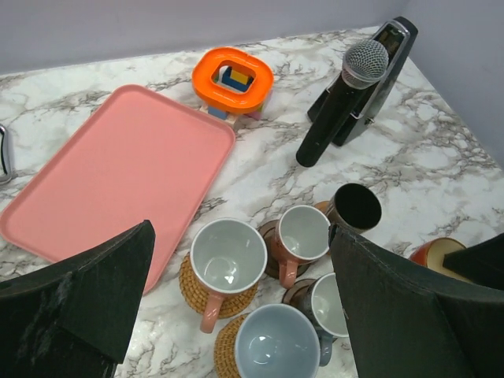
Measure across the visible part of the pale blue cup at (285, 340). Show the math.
Physical size: about 8.4 cm
Edge pixels: (235, 340), (318, 340)
Apparent size = 318 - 235 = 83 px
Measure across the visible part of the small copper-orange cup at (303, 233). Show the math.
Physical size: about 8.1 cm
Edge pixels: (277, 259), (324, 215)
Apparent size = sqrt((324 - 277)^2 + (259 - 215)^2) = 64 px
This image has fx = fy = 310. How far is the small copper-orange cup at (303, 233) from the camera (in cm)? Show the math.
Distance = focal length * physical size / apparent size = 310 * 8.1 / 64 = 39.2 cm
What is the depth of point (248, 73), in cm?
54.0
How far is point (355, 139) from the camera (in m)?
0.58
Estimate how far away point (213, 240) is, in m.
0.37
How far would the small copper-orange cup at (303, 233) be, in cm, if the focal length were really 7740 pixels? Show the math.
Distance = focal length * physical size / apparent size = 7740 * 8.1 / 64 = 979.6 cm
